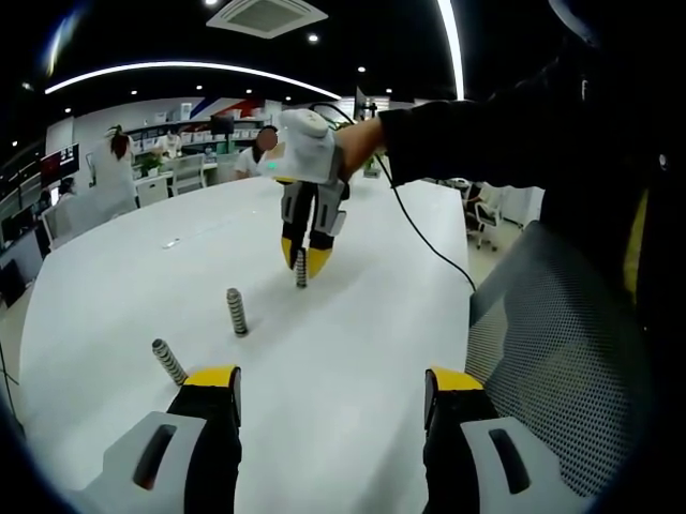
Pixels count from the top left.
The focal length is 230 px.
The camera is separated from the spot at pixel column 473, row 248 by 268.8 cm.
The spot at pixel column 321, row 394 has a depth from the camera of 17.9 cm.
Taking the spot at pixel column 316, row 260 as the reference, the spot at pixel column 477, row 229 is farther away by 263.2 cm.
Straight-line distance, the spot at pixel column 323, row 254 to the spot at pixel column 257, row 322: 11.6 cm.
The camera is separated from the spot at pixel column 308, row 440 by 13.8 cm.
